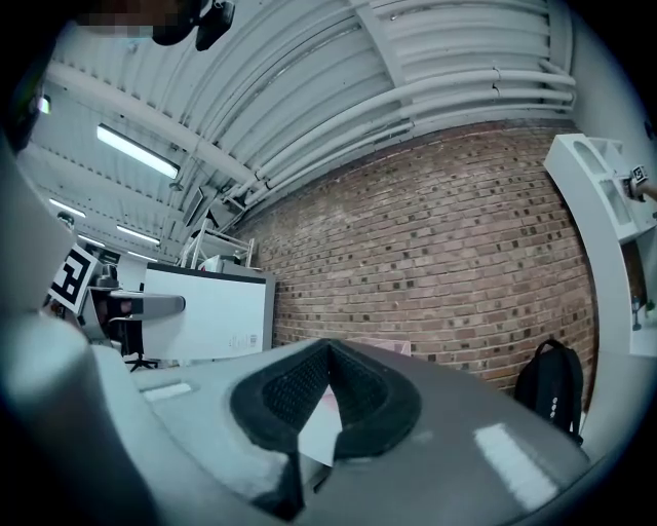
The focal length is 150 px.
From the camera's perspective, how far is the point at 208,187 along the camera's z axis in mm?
1783

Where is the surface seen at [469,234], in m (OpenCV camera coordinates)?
(0.794, -0.161, 0.696)

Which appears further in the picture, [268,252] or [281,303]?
[268,252]

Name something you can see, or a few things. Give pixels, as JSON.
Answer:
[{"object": "organizer", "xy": [388, 347]}]

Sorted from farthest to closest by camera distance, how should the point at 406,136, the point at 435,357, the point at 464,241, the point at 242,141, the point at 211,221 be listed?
the point at 211,221 > the point at 242,141 > the point at 406,136 > the point at 464,241 > the point at 435,357

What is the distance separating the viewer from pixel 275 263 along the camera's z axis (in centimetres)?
151.2

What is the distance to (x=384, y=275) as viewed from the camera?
3.011 ft

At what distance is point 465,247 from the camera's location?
698 mm

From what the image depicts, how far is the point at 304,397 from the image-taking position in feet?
0.237

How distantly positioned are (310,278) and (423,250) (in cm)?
82.6

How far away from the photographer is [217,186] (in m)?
1.932

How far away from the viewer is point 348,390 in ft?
0.259

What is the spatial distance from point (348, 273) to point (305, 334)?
56.3cm

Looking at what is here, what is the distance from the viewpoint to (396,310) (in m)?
0.824

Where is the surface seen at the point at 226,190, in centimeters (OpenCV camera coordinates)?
(-151.2, -106.8, 192.3)

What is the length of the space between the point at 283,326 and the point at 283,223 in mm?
1047

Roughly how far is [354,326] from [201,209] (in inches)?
108.51

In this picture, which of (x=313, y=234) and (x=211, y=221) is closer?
(x=313, y=234)
